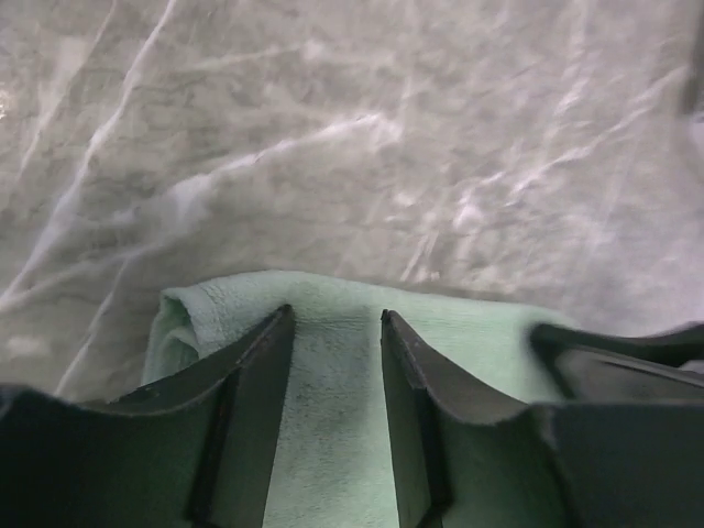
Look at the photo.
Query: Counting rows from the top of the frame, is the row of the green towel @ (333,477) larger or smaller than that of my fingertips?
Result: The row number is larger for the green towel @ (333,477).
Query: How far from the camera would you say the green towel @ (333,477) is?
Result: Close to 17.6 cm.
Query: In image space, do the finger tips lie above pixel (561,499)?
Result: Yes.
